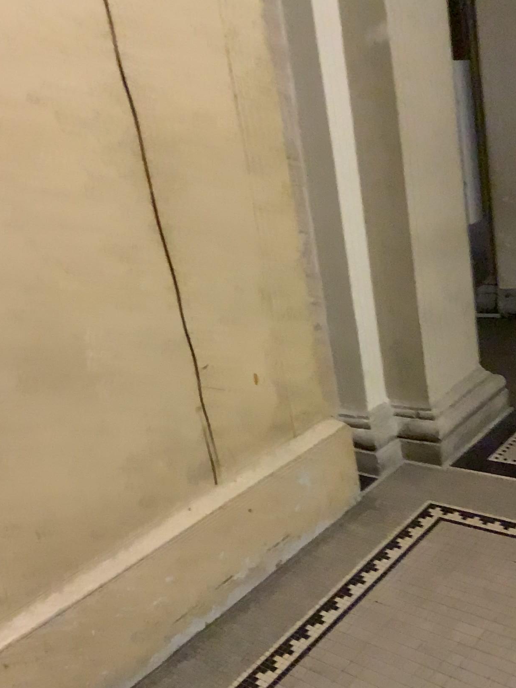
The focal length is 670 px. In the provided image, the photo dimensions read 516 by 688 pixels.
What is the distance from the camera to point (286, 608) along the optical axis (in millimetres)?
2210

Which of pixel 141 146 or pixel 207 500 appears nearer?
pixel 141 146

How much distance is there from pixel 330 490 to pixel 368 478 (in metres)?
0.36

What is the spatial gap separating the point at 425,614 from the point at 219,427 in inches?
34.8

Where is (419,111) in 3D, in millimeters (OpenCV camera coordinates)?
(699, -1007, 2930)

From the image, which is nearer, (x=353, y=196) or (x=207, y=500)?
(x=207, y=500)

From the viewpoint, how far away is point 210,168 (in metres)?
2.23

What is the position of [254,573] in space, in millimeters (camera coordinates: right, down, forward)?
(-11, 816, 2381)

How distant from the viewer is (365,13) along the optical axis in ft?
8.99

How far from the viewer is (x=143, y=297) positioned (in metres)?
2.05

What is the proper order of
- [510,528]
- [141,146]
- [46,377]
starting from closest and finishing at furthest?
[46,377] → [141,146] → [510,528]

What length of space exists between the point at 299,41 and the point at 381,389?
60.9 inches

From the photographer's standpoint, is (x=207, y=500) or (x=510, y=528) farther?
(x=510, y=528)

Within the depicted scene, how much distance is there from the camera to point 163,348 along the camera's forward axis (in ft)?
6.94

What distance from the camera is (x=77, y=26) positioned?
184cm

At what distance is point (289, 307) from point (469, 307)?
52.9 inches

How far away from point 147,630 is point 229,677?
0.95ft

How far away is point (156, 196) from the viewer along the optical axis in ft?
6.78

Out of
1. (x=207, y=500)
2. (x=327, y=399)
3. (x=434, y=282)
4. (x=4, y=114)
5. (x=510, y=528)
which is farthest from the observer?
(x=434, y=282)

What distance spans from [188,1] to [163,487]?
1.53 metres

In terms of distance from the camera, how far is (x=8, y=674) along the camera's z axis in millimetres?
1718

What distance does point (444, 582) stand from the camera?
7.19 feet

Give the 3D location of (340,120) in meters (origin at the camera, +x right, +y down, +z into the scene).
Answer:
(0.35, -0.94, 2.85)
